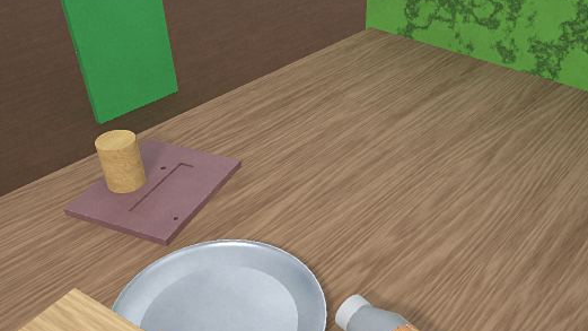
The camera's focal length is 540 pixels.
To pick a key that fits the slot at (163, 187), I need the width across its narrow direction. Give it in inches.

around 0.8 in

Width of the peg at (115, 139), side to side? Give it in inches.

around 1.7 in

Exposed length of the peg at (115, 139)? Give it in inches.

around 2.2 in

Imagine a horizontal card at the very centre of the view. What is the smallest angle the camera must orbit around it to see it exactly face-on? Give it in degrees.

around 55°

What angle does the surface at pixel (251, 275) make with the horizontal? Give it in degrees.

around 0°

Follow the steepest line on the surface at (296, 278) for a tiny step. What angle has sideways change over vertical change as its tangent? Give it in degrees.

around 69°

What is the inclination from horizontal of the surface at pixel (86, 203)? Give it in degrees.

around 0°

